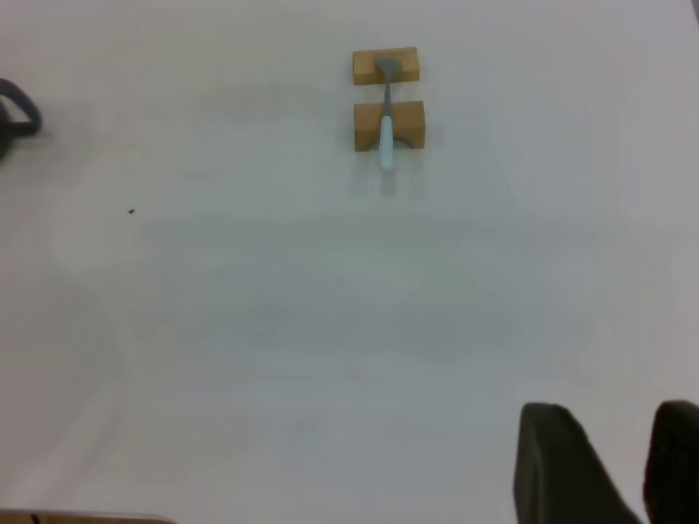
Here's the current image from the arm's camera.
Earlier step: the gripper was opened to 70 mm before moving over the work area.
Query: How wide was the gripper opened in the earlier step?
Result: 70 mm
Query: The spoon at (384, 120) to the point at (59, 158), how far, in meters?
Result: Around 0.287 meters.
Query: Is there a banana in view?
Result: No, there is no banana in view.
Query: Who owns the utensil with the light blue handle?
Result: Can't tell from the photo.
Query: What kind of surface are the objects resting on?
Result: A smooth, whitish tabletop.
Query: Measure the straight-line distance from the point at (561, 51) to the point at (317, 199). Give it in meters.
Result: Around 0.285 meters.
